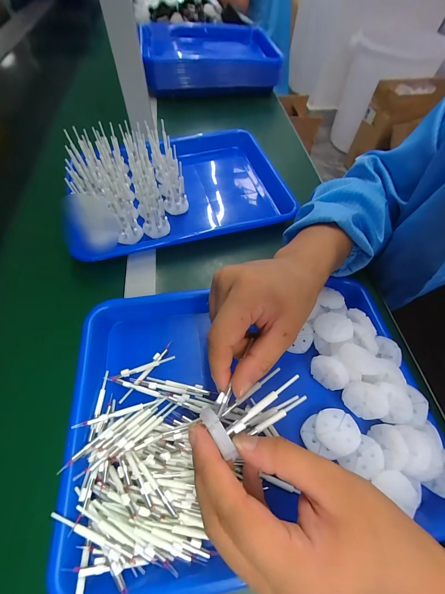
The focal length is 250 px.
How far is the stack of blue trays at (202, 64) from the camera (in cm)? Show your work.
Edges: (142, 61), (282, 54)
True size: about 35.6 cm
Apparent size = sqrt((282 - 142)^2 + (61 - 54)^2) = 140 px
Depth = focal length * true size / apparent size = 250 * 35.6 / 140 = 63.6 cm
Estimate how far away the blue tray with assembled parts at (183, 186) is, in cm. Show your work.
Edges: (67, 246), (295, 199)
True size: about 37.0 cm
Apparent size = sqrt((295 - 67)^2 + (246 - 199)^2) = 233 px
Depth = focal length * true size / apparent size = 250 * 37.0 / 233 = 39.7 cm
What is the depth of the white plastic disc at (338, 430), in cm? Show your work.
Edges: (337, 409), (337, 458)
True size: about 4.6 cm
Apparent size = 458 - 409 = 49 px
Depth = focal length * true size / apparent size = 250 * 4.6 / 49 = 23.5 cm
